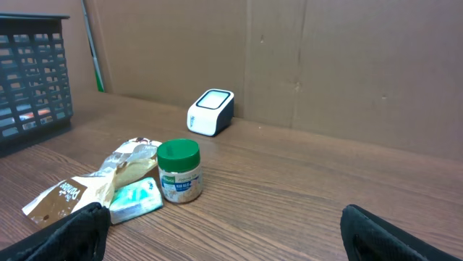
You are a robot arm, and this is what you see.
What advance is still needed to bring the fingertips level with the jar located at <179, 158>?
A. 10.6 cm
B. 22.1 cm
B
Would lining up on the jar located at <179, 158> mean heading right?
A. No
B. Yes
A
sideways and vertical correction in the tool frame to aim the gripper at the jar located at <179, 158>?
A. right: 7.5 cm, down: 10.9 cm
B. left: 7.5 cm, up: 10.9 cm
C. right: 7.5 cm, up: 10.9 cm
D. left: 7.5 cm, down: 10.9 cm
D
